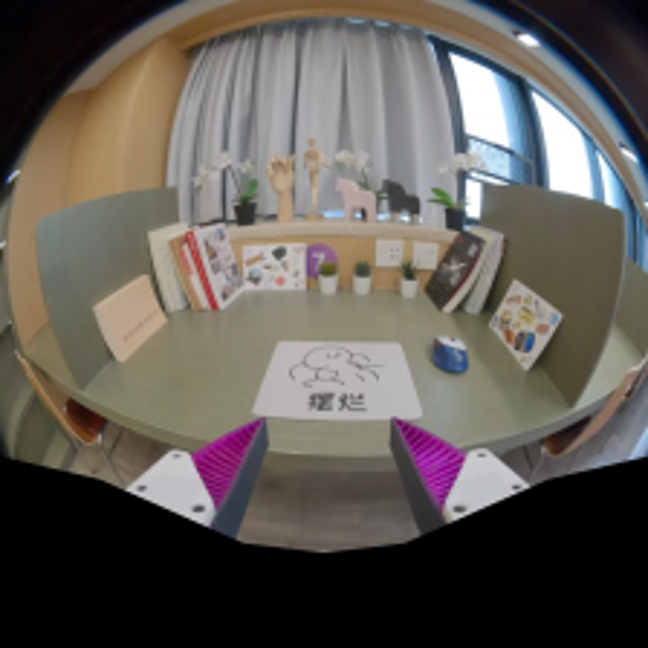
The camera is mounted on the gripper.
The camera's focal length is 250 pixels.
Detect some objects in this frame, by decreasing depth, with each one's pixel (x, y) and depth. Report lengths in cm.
- white sticker board: [282, 264]; 79.0 cm
- wooden mannequin figure: [313, 160]; 78.5 cm
- purple round sign: [316, 253]; 77.4 cm
- white orchid plant: [247, 192]; 77.1 cm
- small potted plant: [328, 273]; 76.3 cm
- pink horse figurine: [354, 198]; 76.2 cm
- black horse figurine: [397, 198]; 75.0 cm
- small potted plant: [363, 270]; 74.5 cm
- small potted plant: [409, 282]; 72.4 cm
- book: [224, 276]; 71.0 cm
- wooden mannequin figure: [282, 169]; 70.6 cm
- book: [172, 293]; 67.3 cm
- book: [461, 264]; 62.9 cm
- book: [192, 244]; 60.3 cm
- white orchid plant: [458, 163]; 59.2 cm
- book: [493, 250]; 55.1 cm
- beige notebook: [125, 319]; 48.3 cm
- book: [525, 322]; 44.7 cm
- blue computer mouse: [449, 354]; 42.9 cm
- white sticker board: [313, 380]; 42.6 cm

